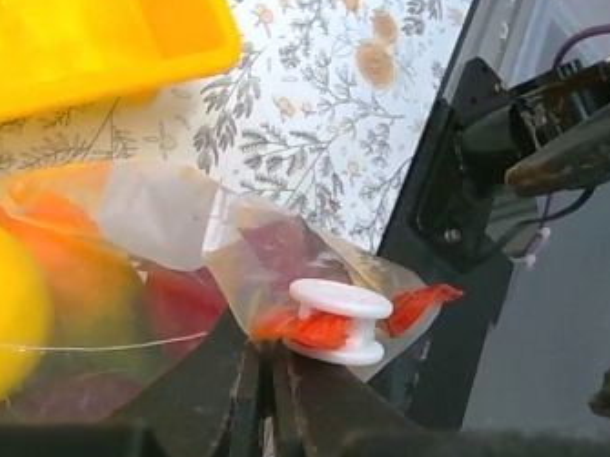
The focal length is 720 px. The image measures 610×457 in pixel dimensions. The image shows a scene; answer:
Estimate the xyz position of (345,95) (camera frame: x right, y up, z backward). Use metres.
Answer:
(0.029, 0.099, -0.532)

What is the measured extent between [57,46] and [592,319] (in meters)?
0.525

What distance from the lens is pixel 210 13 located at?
39.3 centimetres

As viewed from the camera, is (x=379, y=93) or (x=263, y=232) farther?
(x=379, y=93)

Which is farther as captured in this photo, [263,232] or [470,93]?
[470,93]

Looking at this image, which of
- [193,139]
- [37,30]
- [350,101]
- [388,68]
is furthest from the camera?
[388,68]

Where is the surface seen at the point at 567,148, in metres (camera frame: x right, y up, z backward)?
(0.037, 0.011, -0.101)

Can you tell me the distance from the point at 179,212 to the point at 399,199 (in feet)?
1.348

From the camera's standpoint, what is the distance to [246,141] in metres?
0.463

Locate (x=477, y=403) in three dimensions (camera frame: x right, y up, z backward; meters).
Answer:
(0.130, -0.131, -0.544)

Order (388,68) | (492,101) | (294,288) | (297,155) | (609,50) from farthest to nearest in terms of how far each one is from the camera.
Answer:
(609,50)
(492,101)
(388,68)
(297,155)
(294,288)

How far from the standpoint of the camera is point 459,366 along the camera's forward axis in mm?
539

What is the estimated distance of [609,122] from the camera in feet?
0.324

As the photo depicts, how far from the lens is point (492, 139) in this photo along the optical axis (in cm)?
55.7

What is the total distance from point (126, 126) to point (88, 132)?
0.95 inches

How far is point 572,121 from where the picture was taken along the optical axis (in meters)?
0.487

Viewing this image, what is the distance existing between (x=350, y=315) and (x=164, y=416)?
35 mm

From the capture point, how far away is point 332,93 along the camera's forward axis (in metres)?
0.524

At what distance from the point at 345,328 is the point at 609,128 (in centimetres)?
4.6

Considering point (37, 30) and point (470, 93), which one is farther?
point (470, 93)

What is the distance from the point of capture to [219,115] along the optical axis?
45.3 cm

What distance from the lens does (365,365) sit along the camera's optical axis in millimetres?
106

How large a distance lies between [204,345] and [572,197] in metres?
0.651
